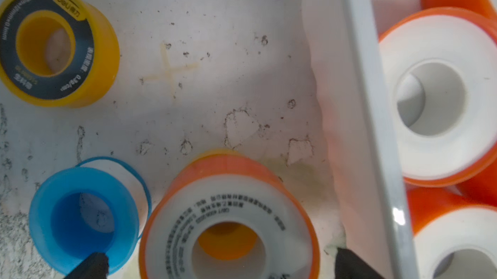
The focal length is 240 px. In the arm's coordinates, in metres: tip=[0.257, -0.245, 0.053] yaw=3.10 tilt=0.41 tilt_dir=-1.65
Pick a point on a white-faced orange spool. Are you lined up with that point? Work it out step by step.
White-faced orange spool: pixel (482, 258)
Spot straight below the gripper: (218, 209)
Gap right in the picture ≈ 0.124 m
Gap up in the picture ≈ -0.012 m
Picture right, in the arm's axes = (cos(yaw), sin(yaw)) = (cos(3.10), sin(3.10)) = (-0.999, 0.042)
Picture up, in the arm's axes = (-sin(yaw), cos(yaw)) = (-0.042, -0.999)
Move = gap right × picture right + gap up × picture up = 0.124 × (-0.999, 0.042) + (-0.012) × (-0.042, -0.999) = (-0.123, 0.017) m
Goal = tip + move = (0.257, -0.245) + (-0.123, 0.017) = (0.134, -0.228) m
Length of the move = √((-0.123)² + 0.017²) = 0.124 m
Lined up (within 0.02 m)? 0.124 ≥ 0.02, so no
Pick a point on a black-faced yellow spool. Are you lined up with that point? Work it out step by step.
Black-faced yellow spool: pixel (54, 45)
Spot straight below the gripper: (218, 209)
Gap right in the picture ≈ -0.088 m
Gap up in the picture ≈ 0.086 m
Picture right, in the arm's axes = (cos(yaw), sin(yaw)) = (cos(3.10), sin(3.10)) = (-0.999, 0.042)
Picture up, in the arm's axes = (-sin(yaw), cos(yaw)) = (-0.042, -0.999)
Move = gap right × picture right + gap up × picture up = -0.088 × (-0.999, 0.042) + 0.086 × (-0.042, -0.999) = (0.084, -0.090) m
Goal = tip + move = (0.257, -0.245) + (0.084, -0.090) = (0.341, -0.335) m
Length of the move = √(0.084² + (-0.090)²) = 0.123 m
Lined up (within 0.02 m)? 0.123 ≥ 0.02, so no
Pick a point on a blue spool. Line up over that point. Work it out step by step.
Blue spool: pixel (65, 239)
Spot straight below the gripper: (218, 209)
Gap right in the picture ≈ -0.078 m
Gap up in the picture ≈ -0.007 m
Picture right, in the arm's axes = (cos(yaw), sin(yaw)) = (cos(3.10), sin(3.10)) = (-0.999, 0.042)
Picture up, in the arm's axes = (-sin(yaw), cos(yaw)) = (-0.042, -0.999)
Move = gap right × picture right + gap up × picture up = -0.078 × (-0.999, 0.042) + (-0.007) × (-0.042, -0.999) = (0.078, 0.004) m
Goal = tip + move = (0.257, -0.245) + (0.078, 0.004) = (0.335, -0.241) m
Length of the move = √(0.078² + 0.004²) = 0.078 m
Lined up before moving (within 0.02 m)? 0.078 ≥ 0.02, so no
